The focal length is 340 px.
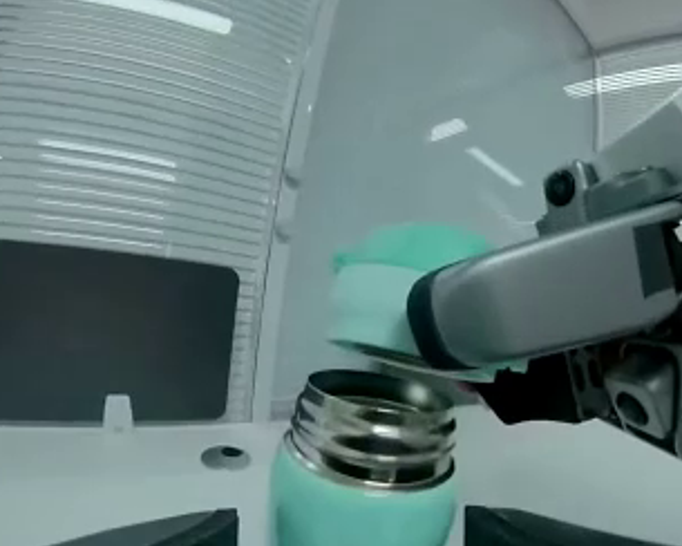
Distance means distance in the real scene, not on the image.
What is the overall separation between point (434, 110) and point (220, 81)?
47.2 cm

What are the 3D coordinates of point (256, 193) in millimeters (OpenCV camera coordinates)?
(-140, -134, 565)

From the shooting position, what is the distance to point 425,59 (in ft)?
2.457

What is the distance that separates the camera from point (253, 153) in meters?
0.562

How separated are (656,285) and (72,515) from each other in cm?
43.4

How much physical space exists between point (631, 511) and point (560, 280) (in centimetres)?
56.3

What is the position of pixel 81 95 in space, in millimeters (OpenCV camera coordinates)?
(-376, -279, 424)

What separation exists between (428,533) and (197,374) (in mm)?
479

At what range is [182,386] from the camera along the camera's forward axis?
1.526 feet

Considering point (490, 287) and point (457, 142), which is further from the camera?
point (457, 142)

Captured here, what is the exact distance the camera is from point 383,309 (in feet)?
0.281

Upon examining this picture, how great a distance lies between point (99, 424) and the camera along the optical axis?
400 millimetres

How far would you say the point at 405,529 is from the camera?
71mm

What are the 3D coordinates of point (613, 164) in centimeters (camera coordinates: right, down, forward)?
(11.9, -5.4, 12.6)

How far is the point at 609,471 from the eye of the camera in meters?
0.443

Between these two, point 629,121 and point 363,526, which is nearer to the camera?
point 363,526

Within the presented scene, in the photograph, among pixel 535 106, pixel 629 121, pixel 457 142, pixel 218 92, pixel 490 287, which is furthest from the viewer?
pixel 629 121

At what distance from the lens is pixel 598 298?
0.069 meters

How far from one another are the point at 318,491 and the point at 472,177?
0.887 metres

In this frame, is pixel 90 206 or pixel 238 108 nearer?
pixel 90 206

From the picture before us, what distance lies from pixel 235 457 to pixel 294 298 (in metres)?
0.287

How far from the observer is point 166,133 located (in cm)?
49.1

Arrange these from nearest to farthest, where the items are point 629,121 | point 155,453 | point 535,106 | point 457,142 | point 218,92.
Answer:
point 155,453
point 218,92
point 457,142
point 535,106
point 629,121
